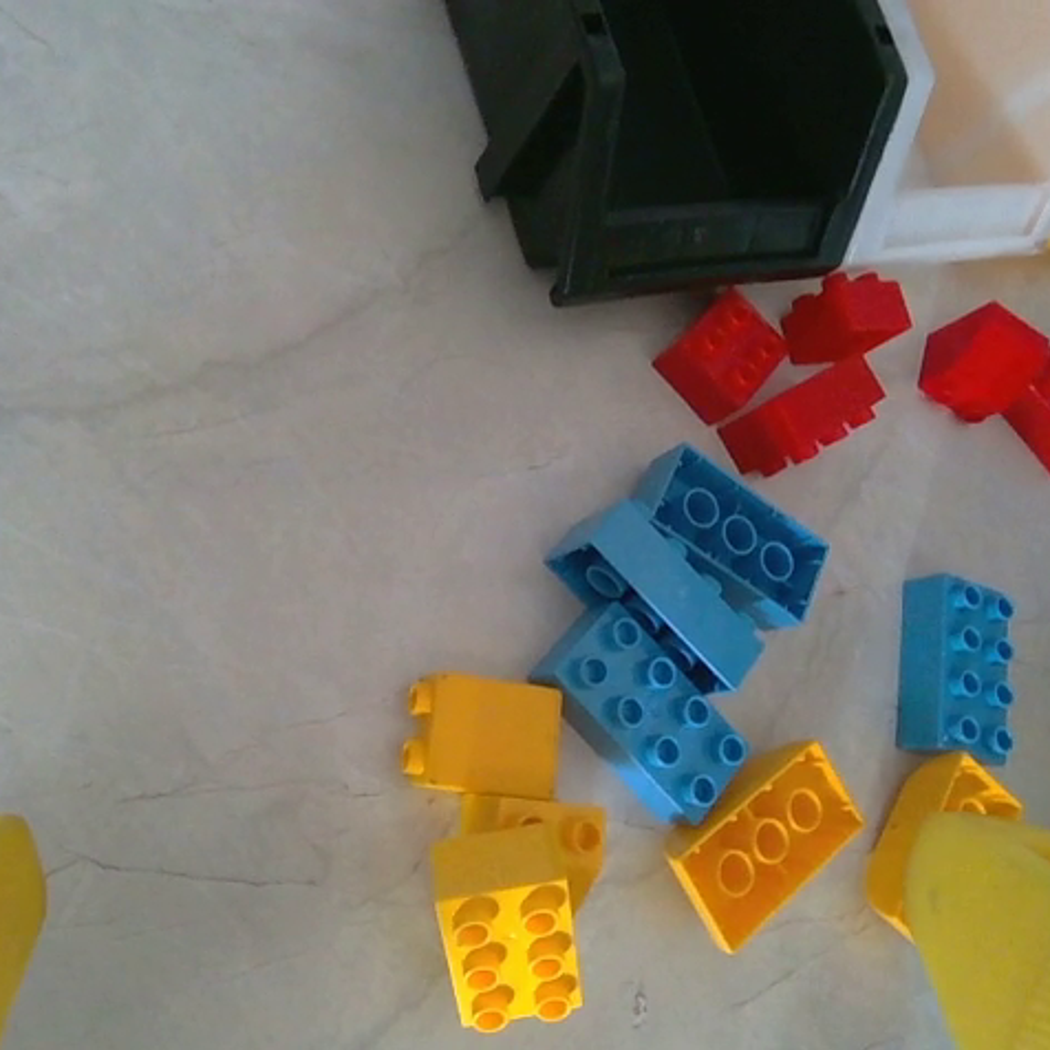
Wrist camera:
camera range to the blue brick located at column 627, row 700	250 mm
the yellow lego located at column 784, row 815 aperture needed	36 mm
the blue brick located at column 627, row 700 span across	35 mm
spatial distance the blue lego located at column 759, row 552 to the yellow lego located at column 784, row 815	82 mm
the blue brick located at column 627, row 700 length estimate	65 mm
